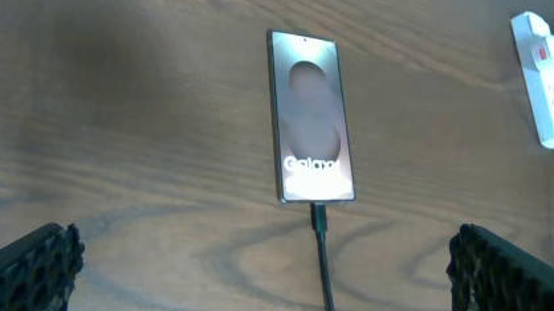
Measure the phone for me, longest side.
6.3 inches
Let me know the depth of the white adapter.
23.1 inches
